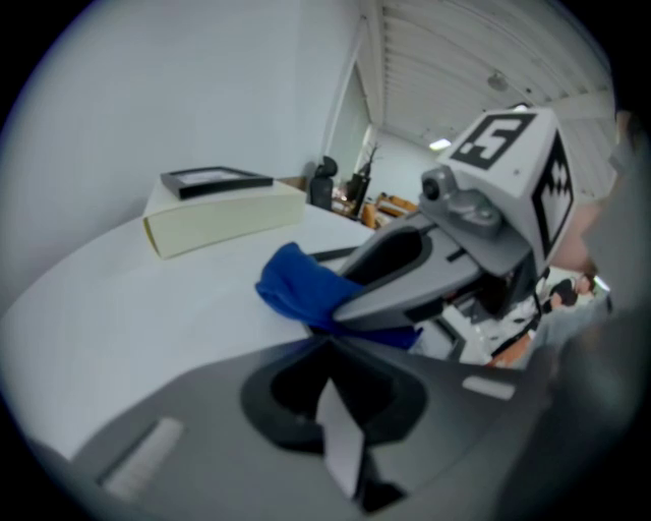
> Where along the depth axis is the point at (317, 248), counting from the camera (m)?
about 0.234 metres
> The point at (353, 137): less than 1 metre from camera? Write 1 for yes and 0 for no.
0
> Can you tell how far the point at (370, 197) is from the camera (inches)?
about 158.5 inches
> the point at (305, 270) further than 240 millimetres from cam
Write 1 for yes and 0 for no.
0
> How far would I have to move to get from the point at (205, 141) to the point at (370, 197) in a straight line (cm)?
about 425.9 centimetres
